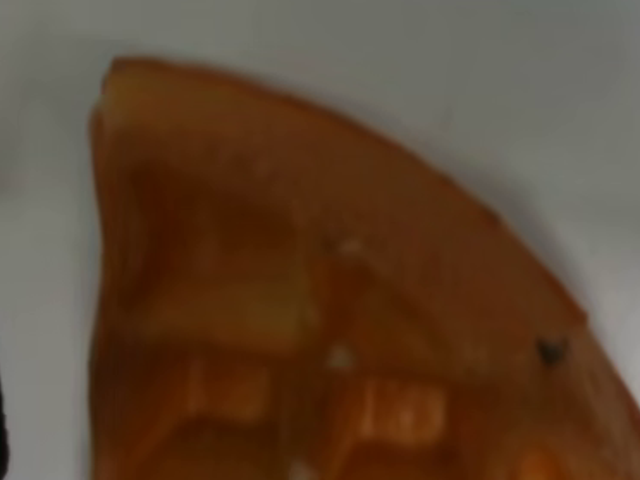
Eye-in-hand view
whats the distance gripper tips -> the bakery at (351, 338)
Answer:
The bakery at (351, 338) is located 10 millimetres from the end effector's fingertips.
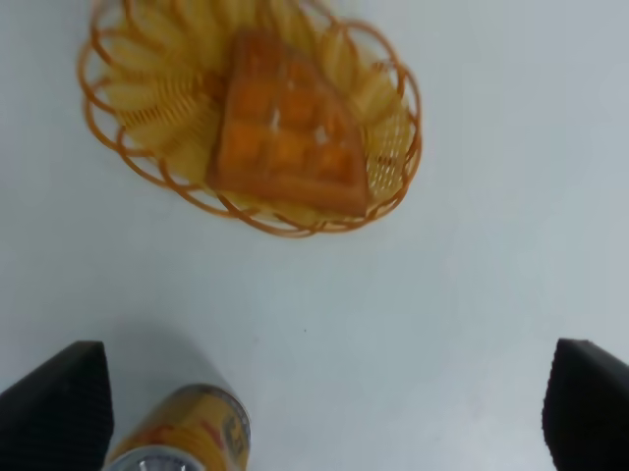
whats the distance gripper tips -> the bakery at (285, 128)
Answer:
The bakery at (285, 128) is located 219 millimetres from the end effector's fingertips.
